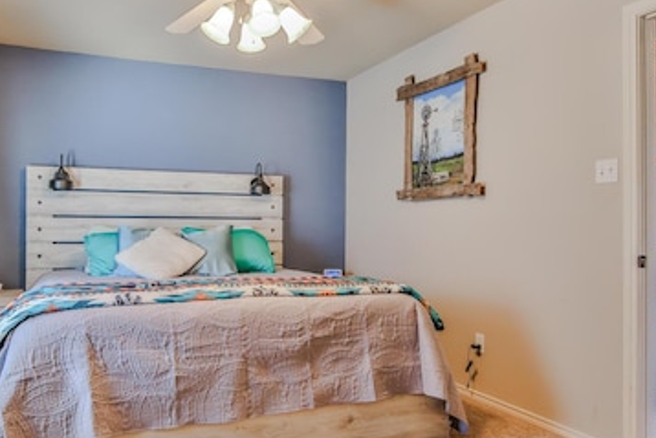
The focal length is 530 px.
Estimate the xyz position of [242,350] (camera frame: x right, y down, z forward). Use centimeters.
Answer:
(-36, 54, 215)

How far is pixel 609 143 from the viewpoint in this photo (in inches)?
106

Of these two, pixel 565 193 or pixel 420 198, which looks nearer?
pixel 565 193

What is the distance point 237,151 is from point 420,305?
2.37 meters

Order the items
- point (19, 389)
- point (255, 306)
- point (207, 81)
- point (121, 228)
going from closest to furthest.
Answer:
point (19, 389) < point (255, 306) < point (121, 228) < point (207, 81)

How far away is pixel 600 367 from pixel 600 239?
1.99 ft

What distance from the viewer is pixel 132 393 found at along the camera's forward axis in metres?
1.93

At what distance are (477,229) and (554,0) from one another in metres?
1.30

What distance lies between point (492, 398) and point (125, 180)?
9.52ft

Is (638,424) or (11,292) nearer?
(638,424)

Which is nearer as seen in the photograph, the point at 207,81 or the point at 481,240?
the point at 481,240

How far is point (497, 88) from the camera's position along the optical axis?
3265 millimetres

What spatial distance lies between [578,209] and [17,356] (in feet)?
8.58

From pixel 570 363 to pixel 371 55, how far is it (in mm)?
2505

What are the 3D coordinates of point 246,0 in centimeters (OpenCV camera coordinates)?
(-40, -104, 251)

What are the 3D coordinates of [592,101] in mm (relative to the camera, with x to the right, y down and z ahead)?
(1244, -563, 2770)

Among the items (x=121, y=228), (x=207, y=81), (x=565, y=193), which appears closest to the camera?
(x=565, y=193)

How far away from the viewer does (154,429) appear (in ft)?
6.45

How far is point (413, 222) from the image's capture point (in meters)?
3.93

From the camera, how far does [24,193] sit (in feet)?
11.8

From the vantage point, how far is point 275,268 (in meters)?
4.03

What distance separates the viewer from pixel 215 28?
250 cm

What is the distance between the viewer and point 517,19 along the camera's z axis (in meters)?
3.14
